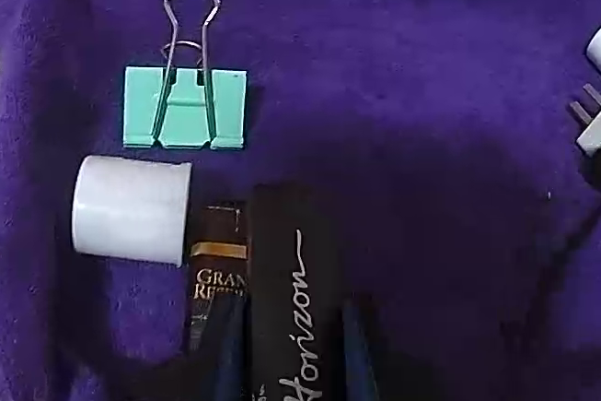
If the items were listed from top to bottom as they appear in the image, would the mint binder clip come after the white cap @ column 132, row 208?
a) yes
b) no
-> b
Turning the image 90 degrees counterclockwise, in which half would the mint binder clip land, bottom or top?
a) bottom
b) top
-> a
